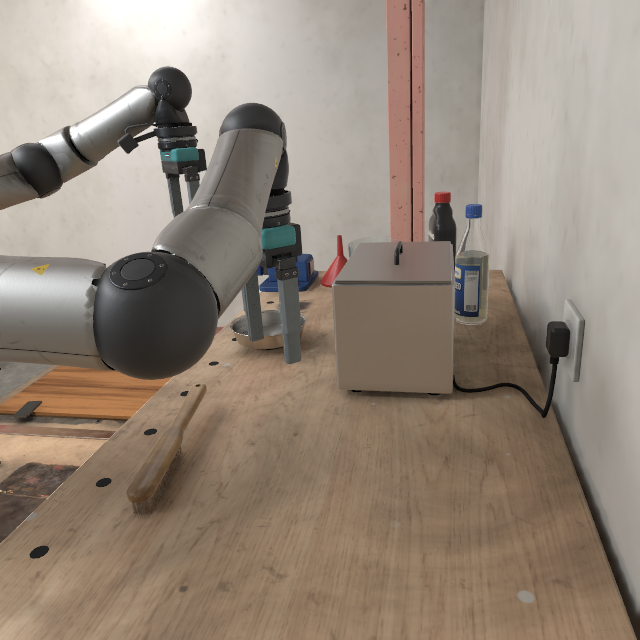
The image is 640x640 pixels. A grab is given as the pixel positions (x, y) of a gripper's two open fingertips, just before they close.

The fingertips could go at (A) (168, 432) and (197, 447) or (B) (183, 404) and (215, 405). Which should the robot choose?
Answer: A

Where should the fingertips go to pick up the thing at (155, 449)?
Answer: [[147, 454], [200, 451]]

